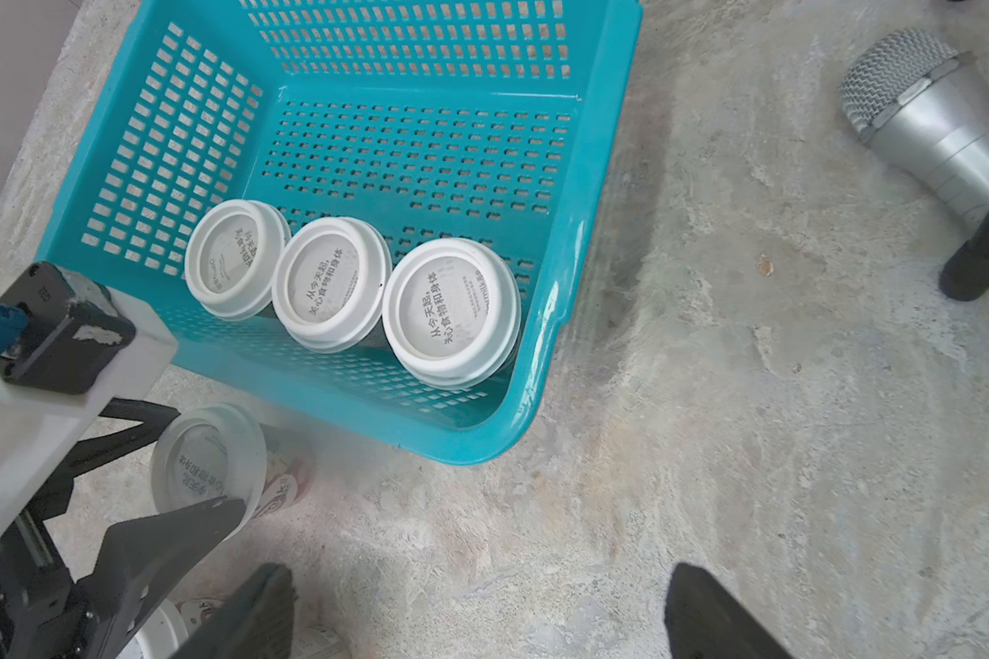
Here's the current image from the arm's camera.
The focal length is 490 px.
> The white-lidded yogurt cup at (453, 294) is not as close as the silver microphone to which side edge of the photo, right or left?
right
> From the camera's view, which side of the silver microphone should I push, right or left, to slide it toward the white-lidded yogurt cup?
right
